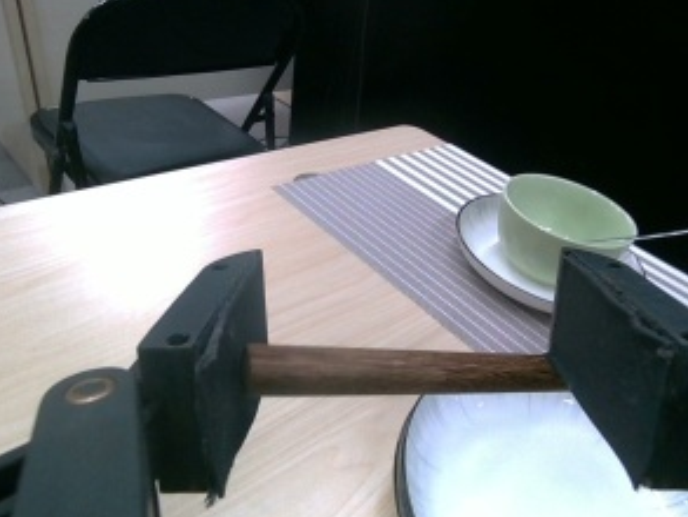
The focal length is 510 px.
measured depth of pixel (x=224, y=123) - 118 centimetres
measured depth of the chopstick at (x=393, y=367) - 9 centimetres
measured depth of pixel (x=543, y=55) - 121 centimetres
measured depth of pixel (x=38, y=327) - 34 centimetres
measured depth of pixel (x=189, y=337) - 7 centimetres
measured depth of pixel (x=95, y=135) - 103 centimetres
